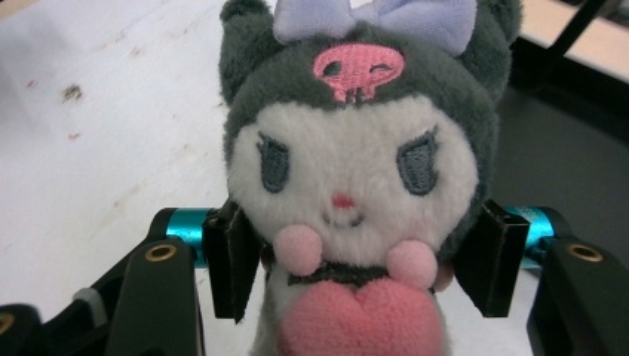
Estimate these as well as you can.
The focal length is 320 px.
Is the point at <276, 289> or the point at <496, 200> the nearer one?
[a] the point at <276, 289>
[b] the point at <496, 200>
Answer: a
Which of the point at <31, 244> and the plush toy near <356, 178> is at the front, depth-wise?
[a] the point at <31, 244>
[b] the plush toy near <356, 178>
Answer: b
From where the camera stands, is the point at <49, 66> or the point at <542, 252> closer?
[a] the point at <542, 252>
[b] the point at <49, 66>
Answer: a
Is the point at <172, 215> less than 40 millimeters out from the lens?
[a] No
[b] Yes
Answer: a
Please tell me the depth of the point at <462, 60> as seen from the camera.
[a] 72 millimeters
[b] 115 millimeters
Answer: a
Measure the straight-line distance from the point at <31, 244> to the plush toy near <356, 178>.
[a] 195 millimeters
[b] 303 millimeters
Answer: b
Tell me the distance between the point at <542, 252> and the point at <49, 66>.
[a] 631 millimeters
[b] 895 millimeters
[c] 445 millimeters
Answer: c
